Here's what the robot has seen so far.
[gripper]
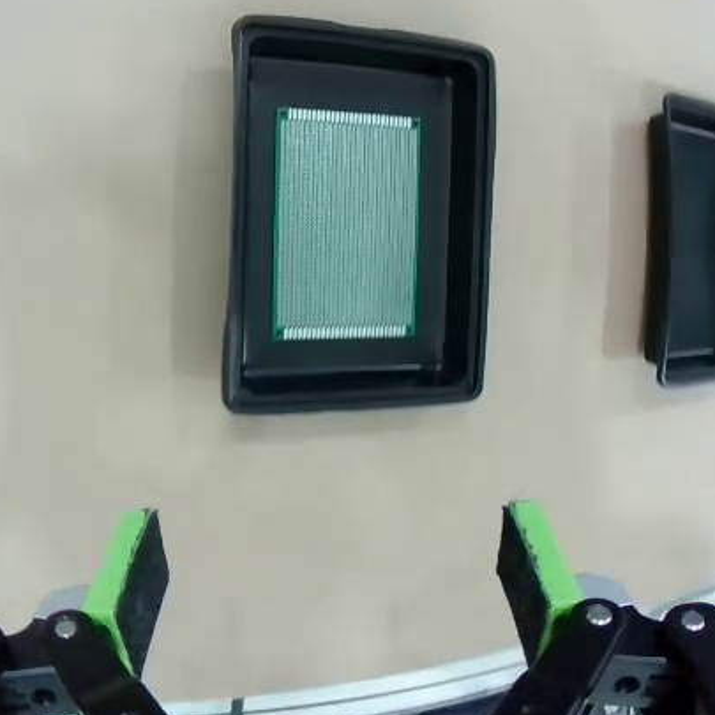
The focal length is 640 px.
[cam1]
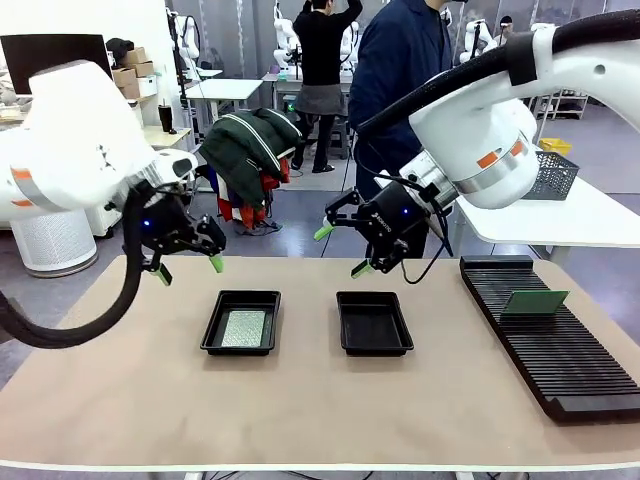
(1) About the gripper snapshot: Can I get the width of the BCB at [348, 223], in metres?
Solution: Looks like 0.079 metres.
